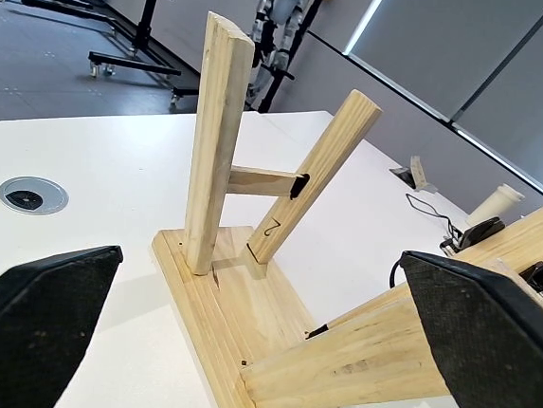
If I'm looking through this camera, how far away is the point at (76, 288)? (in millimeters) Roughly is fine. Just the number. Answer: 74
Depth check: which is nearer the camera, the point at (506, 286) or the point at (237, 285)? Answer: point at (506, 286)
the point at (348, 120) vs the point at (481, 332), which is further away Answer: point at (348, 120)
How far back from the lens is the point at (110, 238)? (in millimeters) Roughly is fine. Just the number. Answer: 305
distance from camera to the point at (272, 304)? (in millimeters) Roughly is fine. Just the number. Answer: 311
